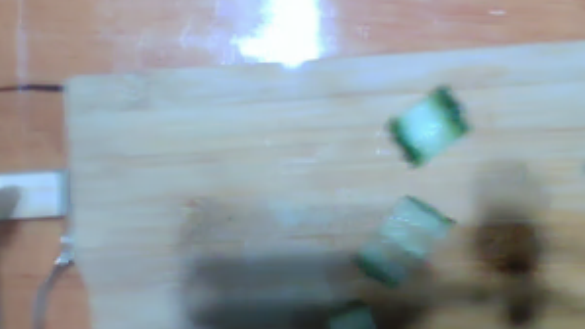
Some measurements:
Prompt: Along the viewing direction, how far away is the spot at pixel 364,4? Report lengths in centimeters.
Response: That's 38.4 centimeters.

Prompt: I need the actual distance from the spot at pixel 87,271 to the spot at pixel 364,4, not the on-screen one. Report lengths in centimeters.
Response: About 16.4 centimeters.

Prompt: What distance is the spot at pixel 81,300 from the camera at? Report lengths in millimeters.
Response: Approximately 382 millimeters.

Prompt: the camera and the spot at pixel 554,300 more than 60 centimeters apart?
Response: no

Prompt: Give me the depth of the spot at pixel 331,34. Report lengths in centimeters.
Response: Approximately 38.3 centimeters.

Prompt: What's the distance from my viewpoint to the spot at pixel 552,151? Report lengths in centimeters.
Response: It's 36.9 centimeters away.

